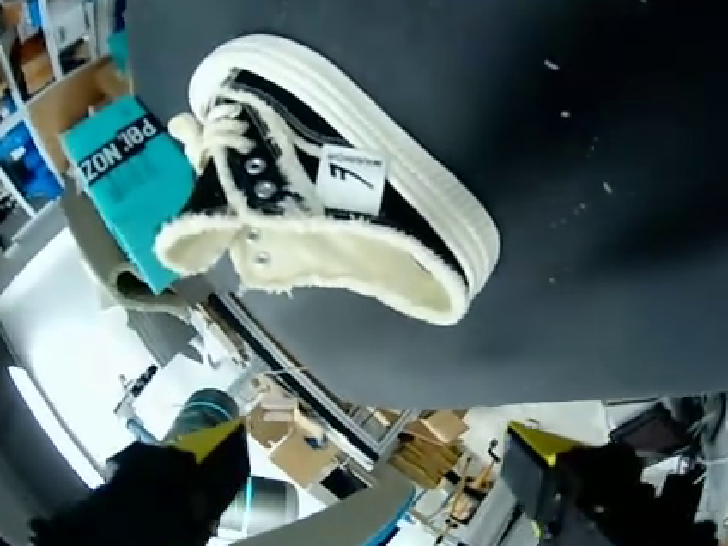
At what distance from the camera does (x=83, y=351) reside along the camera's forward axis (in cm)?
270.0

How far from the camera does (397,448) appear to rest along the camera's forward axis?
2.71 metres

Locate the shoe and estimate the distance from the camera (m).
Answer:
(330,222), 0.173 m

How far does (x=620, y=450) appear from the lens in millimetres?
61

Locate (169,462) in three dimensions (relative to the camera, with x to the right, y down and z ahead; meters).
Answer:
(-0.044, 0.041, 0.063)

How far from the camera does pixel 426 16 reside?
0.14 metres

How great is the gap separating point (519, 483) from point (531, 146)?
14.4cm

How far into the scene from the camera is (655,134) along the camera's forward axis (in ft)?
0.34

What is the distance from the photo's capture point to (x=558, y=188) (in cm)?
15.6

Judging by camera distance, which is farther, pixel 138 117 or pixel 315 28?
pixel 138 117

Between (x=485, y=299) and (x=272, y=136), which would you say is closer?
(x=272, y=136)

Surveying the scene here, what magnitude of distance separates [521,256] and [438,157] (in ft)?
0.25

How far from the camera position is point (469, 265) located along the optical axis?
191 mm

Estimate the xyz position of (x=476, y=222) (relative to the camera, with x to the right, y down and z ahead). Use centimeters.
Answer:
(6.2, -2.9, 19.3)

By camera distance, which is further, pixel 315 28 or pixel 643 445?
pixel 643 445

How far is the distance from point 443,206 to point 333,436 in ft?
4.86

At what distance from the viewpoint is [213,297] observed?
143.6 centimetres

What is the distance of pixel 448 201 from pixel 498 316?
10.5 centimetres
